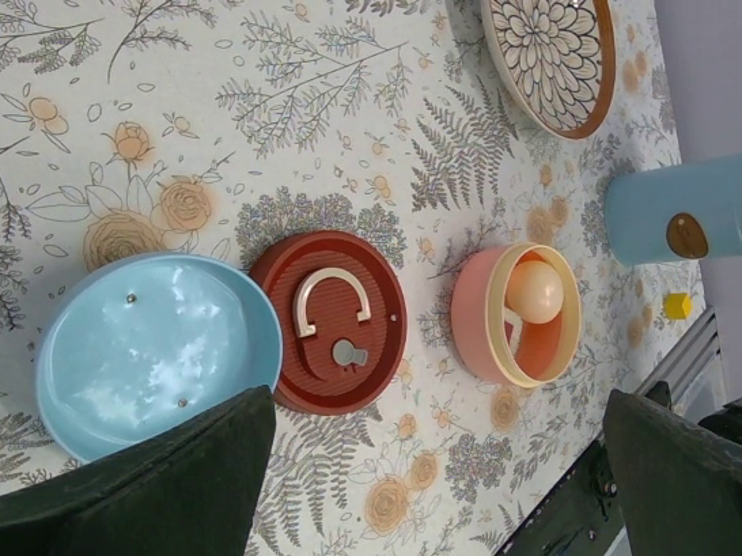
If I slice the image with a vertical cut through the gripper, which piece, right or left, would contain the dark red round lid?
Answer: Left
If the salmon-pink bowl at (487, 347) gets towed away from the middle of the image, which side goes last, right or left?
Answer: Left
